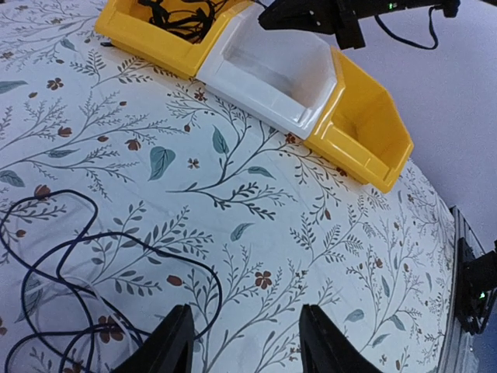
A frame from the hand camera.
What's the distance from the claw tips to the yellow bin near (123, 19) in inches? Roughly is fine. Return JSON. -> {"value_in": 10}
